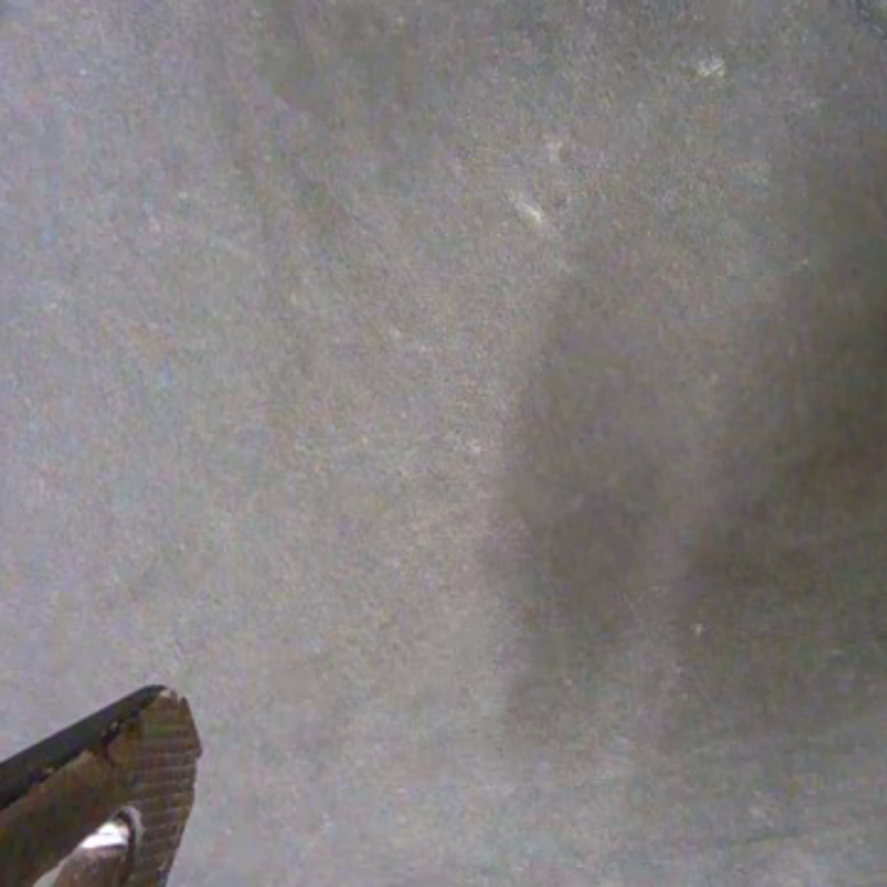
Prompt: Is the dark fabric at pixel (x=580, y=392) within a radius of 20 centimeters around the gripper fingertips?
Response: Yes.

